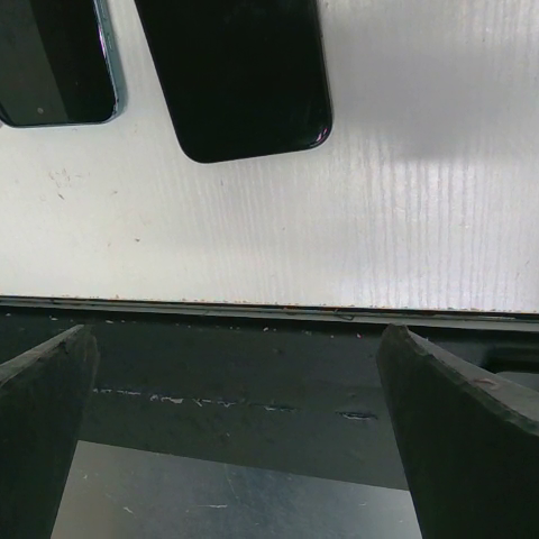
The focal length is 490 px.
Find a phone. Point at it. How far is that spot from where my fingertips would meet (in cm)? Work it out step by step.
Where the fingertips would meet: pixel (239, 332), depth ≈ 14.9 cm
Phone: pixel (234, 47), depth ≈ 19.7 cm
Ahead = object depth - fingertip depth = 19.7 - 14.9 = 4.8 cm
Right of the fingertips ≈ -0.3 cm
Down from the fingertips ≈ -11.0 cm
Total distance = √(ahead² + right² + down²) = √(4.8² + (-0.3)² + (-11.0)²) = 12.0 cm
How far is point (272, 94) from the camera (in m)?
0.203
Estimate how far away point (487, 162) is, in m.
0.199
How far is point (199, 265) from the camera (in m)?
0.270
